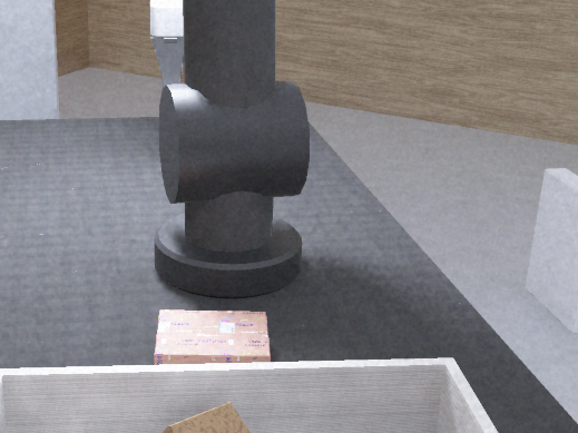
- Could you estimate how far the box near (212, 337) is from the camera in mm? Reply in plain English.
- About 714 mm from the camera.
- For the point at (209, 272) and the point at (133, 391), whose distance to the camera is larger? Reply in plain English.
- Farther: the point at (209, 272)
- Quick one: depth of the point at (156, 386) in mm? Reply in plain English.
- Close to 581 mm.
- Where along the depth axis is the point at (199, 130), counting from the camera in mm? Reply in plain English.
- Roughly 786 mm from the viewpoint.
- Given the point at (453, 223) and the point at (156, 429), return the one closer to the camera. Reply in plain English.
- The point at (156, 429) is closer.
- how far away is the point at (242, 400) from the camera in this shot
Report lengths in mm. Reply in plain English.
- I'd say 594 mm.
